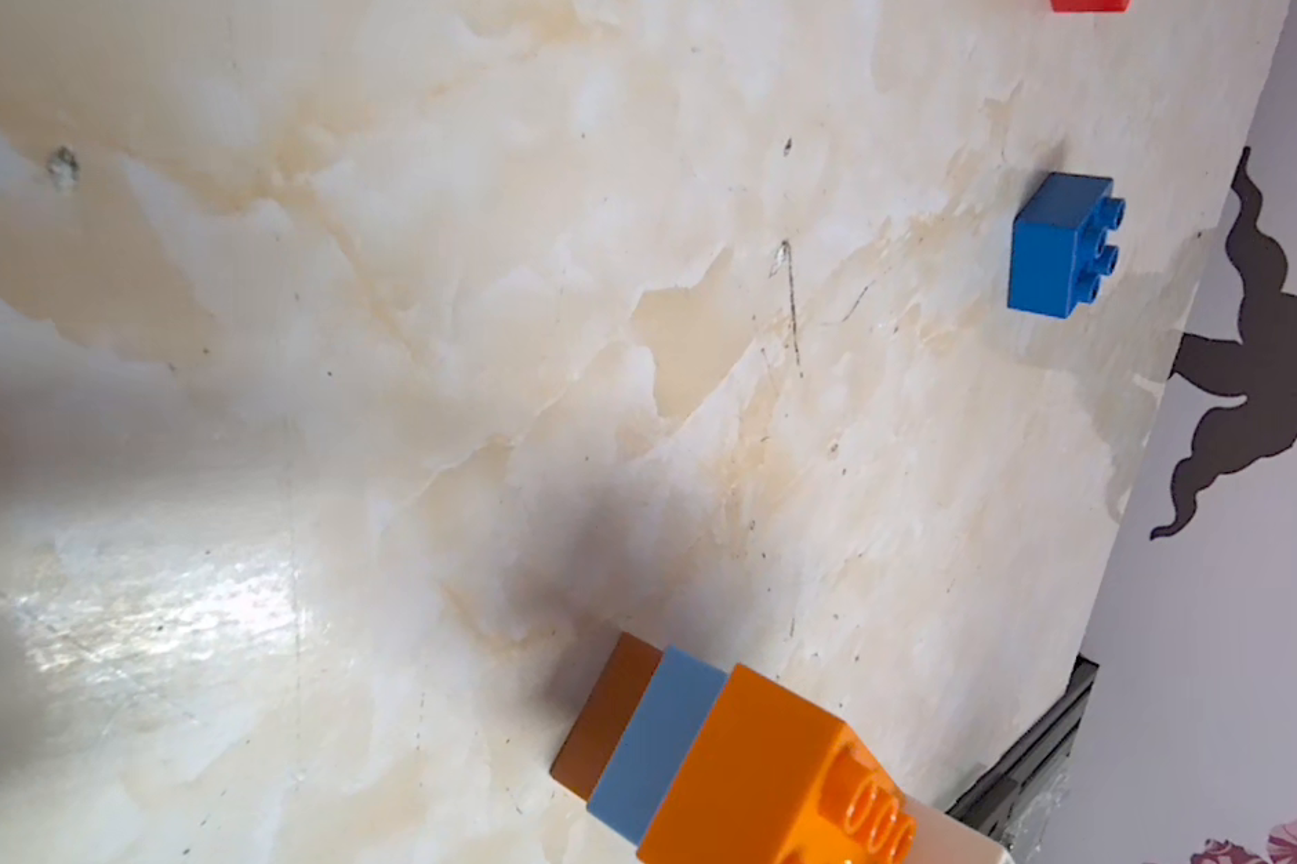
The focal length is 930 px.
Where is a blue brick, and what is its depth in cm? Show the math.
Location: (683, 690)
Opposite edges: (611, 829), (699, 660)
Apparent size = √((699 - 611)² + (829 - 660)²) = 191 px
Physical size ≈ 2.9 cm
Distance = focal length × physical size / apparent size = 930 × 2.9 / 191 = 14.1 cm
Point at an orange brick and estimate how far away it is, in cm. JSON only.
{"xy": [776, 828], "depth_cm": 12.8}
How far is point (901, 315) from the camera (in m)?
0.246
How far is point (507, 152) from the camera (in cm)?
12.8
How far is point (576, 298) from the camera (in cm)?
14.8
